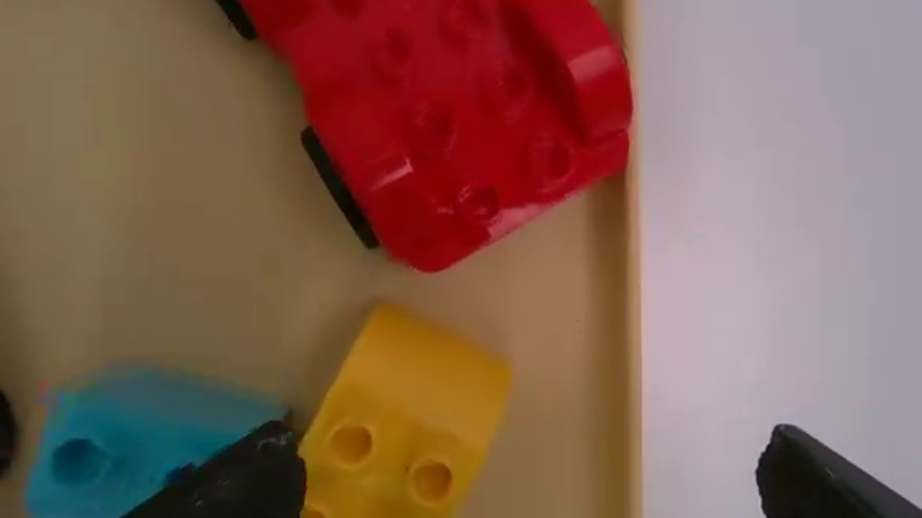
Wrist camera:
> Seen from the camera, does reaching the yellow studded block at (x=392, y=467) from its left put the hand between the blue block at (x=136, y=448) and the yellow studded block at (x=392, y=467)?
Yes.
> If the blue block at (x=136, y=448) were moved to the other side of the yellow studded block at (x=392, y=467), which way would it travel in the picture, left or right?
Right.
